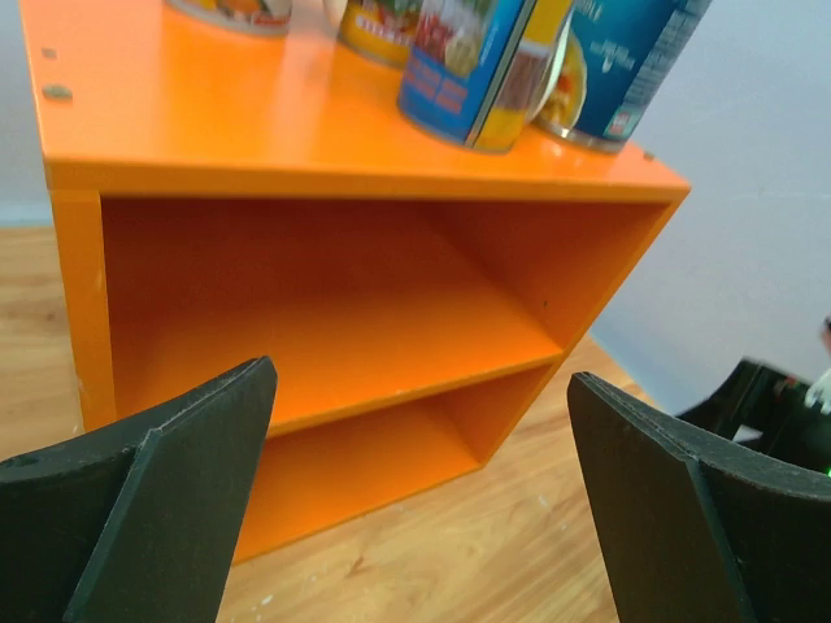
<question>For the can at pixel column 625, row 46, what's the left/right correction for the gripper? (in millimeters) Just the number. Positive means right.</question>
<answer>104</answer>
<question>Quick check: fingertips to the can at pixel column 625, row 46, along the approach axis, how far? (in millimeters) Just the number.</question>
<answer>204</answer>
